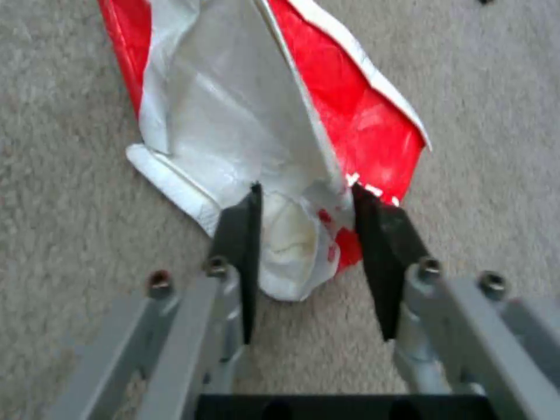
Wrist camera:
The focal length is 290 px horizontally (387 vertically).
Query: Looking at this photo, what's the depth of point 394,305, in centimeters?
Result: roughly 9.1 centimeters
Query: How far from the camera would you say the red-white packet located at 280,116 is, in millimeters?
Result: roughly 117 millimeters
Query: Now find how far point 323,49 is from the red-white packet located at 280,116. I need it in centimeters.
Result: roughly 3.5 centimeters
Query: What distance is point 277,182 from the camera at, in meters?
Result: roughly 0.127 meters
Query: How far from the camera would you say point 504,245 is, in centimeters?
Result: roughly 18.5 centimeters
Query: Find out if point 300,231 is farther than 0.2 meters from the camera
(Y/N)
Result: N
